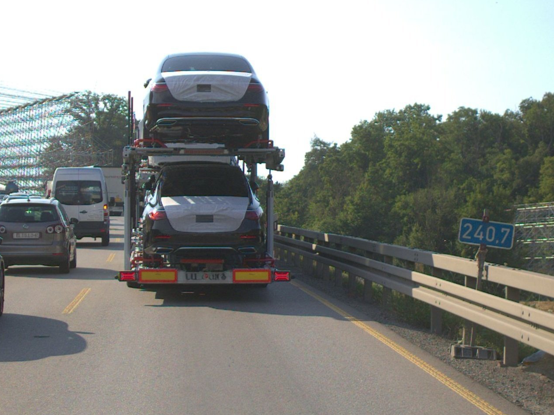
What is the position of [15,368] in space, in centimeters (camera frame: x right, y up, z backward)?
(-236, -145, -1348)

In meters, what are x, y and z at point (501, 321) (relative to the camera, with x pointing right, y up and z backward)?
(2.04, -1.03, -13.70)

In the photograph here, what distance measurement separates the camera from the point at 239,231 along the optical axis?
2154 cm

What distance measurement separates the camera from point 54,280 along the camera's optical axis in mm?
27740

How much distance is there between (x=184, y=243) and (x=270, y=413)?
1063cm

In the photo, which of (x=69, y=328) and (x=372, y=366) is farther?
(x=69, y=328)

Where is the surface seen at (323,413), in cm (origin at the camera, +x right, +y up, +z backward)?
(34, -150, -1098)

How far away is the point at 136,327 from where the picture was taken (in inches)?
704

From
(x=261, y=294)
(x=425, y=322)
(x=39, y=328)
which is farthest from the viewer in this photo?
(x=261, y=294)

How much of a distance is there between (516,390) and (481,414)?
189 cm

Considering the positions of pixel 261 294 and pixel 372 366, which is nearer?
pixel 372 366

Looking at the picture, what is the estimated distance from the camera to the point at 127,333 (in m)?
17.2

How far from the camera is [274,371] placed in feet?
44.1

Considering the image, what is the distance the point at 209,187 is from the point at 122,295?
3054 millimetres

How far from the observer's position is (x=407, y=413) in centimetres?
1101

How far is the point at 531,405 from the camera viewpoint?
11865 millimetres

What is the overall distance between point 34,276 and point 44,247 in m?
1.09

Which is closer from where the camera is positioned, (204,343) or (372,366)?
(372,366)

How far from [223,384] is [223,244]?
35.5 feet

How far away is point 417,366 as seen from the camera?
1383cm

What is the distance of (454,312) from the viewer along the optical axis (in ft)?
59.8

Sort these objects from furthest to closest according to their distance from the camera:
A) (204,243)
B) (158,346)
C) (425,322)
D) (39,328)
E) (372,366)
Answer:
(204,243) > (425,322) > (39,328) > (158,346) > (372,366)

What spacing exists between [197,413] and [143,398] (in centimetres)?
89
